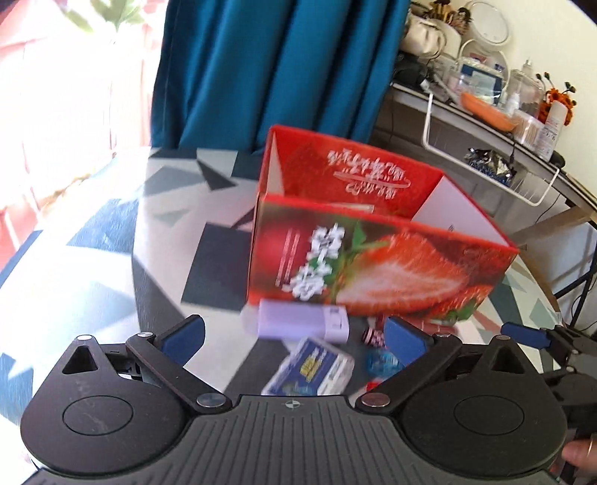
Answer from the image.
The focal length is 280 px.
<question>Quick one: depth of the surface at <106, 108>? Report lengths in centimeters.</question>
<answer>59.7 centimeters or so.</answer>
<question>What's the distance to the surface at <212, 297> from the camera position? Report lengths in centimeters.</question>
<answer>Roughly 28.2 centimeters.</answer>
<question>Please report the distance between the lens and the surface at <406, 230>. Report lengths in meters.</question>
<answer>It's 0.229 meters away.</answer>
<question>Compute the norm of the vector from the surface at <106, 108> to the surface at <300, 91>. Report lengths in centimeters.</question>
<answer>Somewhere around 58.3 centimeters.</answer>
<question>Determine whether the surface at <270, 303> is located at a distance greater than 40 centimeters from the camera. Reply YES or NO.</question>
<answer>NO</answer>
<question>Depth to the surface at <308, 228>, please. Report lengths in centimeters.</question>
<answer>I'd say 22.5 centimeters.</answer>
